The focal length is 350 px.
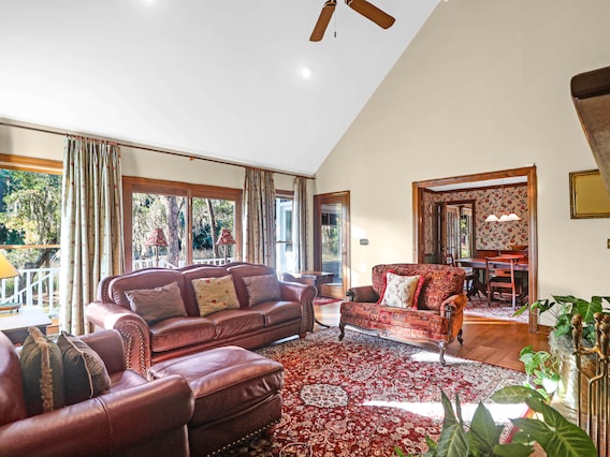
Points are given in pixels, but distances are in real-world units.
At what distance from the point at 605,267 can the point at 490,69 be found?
112 inches

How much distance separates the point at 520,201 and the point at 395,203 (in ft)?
12.6

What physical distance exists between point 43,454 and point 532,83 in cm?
549

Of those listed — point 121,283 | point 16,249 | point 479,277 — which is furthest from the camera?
point 479,277

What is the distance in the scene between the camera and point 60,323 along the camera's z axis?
160 inches

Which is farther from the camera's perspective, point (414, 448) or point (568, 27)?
point (568, 27)

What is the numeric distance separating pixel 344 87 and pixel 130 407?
5.18 metres

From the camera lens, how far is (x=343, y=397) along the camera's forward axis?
263 cm

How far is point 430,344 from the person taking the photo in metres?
3.44

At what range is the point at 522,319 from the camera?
4.94 meters

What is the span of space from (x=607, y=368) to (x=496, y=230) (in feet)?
27.6

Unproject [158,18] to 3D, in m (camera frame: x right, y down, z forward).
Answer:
(-1.44, -2.07, 3.53)

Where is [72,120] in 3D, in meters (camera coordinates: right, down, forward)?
(-2.68, -1.25, 4.18)

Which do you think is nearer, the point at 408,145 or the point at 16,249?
the point at 16,249

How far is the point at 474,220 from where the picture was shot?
844cm

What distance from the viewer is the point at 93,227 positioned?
4.32m

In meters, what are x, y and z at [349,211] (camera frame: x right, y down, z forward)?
(0.84, -0.31, 6.49)

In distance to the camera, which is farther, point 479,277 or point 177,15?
point 479,277

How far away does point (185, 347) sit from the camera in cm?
326

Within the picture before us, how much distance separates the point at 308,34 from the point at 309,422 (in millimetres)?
4279

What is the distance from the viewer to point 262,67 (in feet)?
15.0

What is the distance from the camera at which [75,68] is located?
3.66 m

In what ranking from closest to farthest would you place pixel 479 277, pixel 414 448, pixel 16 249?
pixel 414 448 < pixel 16 249 < pixel 479 277
